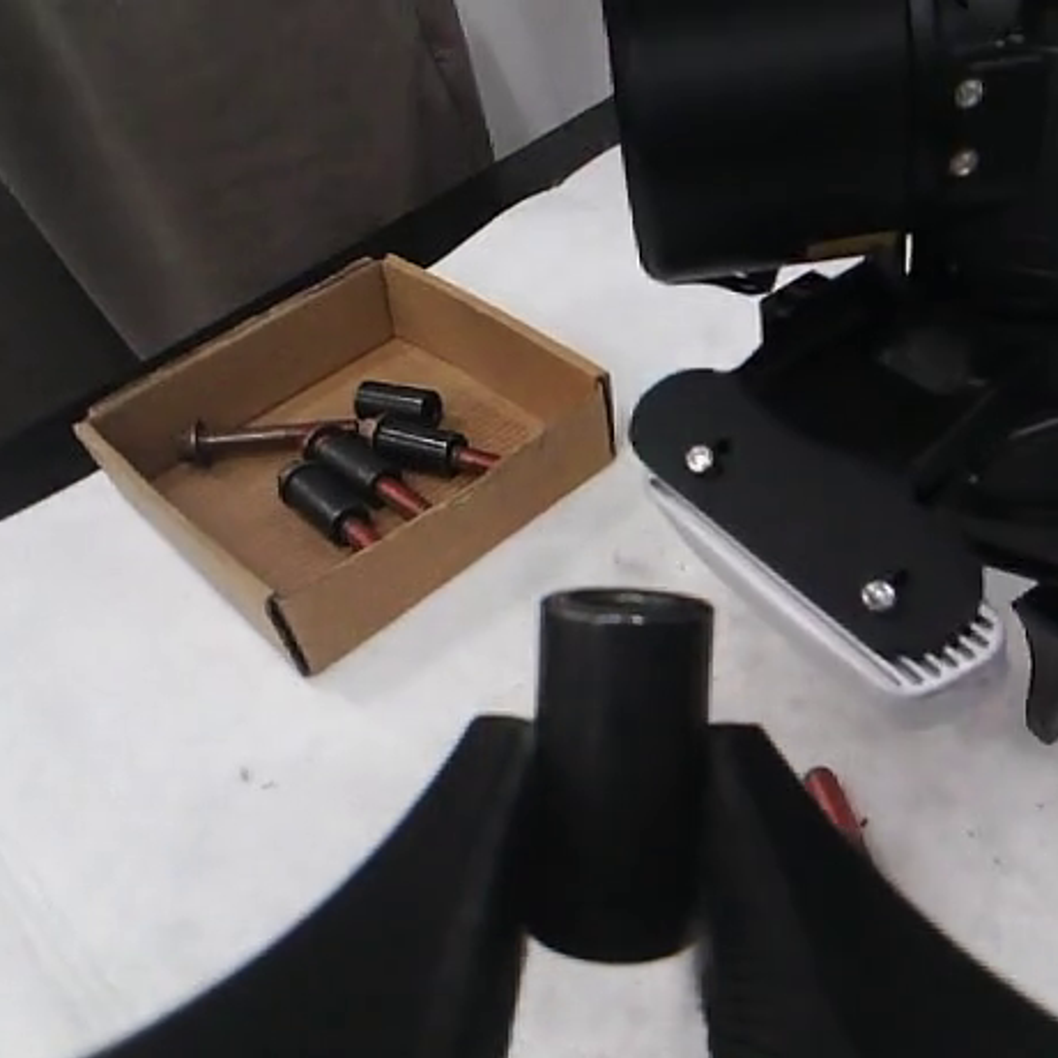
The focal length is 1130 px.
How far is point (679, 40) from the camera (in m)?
0.18
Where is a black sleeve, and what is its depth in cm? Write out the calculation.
Location: (622, 771)
Edge pixels: (599, 962), (633, 589)
Size in pixels = sqrt((633 - 599)**2 + (962 - 589)**2) = 375 px
True size ~ 3.7 cm
Distance from the camera = focal length * true size / size in pixels = 1130 * 3.7 / 375 = 11.1 cm
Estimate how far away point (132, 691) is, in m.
0.39
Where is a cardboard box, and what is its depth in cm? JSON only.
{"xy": [442, 530], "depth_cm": 39.4}
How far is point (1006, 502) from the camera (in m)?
0.23
